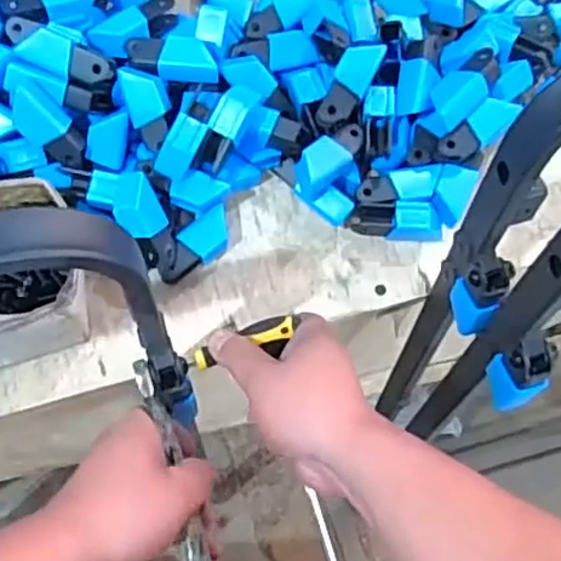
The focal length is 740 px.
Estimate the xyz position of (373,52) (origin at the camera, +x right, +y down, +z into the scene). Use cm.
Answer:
(8.4, -20.9, 67.9)

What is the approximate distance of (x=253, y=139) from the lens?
687mm

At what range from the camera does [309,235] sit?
71.2 centimetres

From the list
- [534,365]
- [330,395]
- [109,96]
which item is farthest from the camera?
[109,96]

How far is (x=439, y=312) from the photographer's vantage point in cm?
70.1

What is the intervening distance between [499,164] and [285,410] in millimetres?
214

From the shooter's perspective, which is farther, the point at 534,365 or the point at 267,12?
the point at 267,12

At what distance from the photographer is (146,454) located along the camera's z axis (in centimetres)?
47.5

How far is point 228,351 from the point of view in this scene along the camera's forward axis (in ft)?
1.688

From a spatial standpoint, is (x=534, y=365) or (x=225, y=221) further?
(x=225, y=221)

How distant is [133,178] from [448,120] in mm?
293

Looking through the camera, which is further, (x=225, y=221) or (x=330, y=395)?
(x=225, y=221)

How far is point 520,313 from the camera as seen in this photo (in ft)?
1.760

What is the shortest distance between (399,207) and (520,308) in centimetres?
19.4

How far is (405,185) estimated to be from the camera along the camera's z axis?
711mm

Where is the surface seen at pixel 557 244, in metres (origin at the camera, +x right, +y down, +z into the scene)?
(0.169, -0.023, 0.466)

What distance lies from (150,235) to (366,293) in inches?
8.21

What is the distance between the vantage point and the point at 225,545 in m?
1.349

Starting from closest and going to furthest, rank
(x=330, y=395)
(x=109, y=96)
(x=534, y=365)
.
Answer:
(x=330, y=395) < (x=534, y=365) < (x=109, y=96)

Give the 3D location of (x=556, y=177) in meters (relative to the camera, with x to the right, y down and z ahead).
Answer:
(0.274, -0.103, 0.756)

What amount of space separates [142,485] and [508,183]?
1.005ft

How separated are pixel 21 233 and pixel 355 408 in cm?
22.0

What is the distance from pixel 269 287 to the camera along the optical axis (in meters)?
0.689
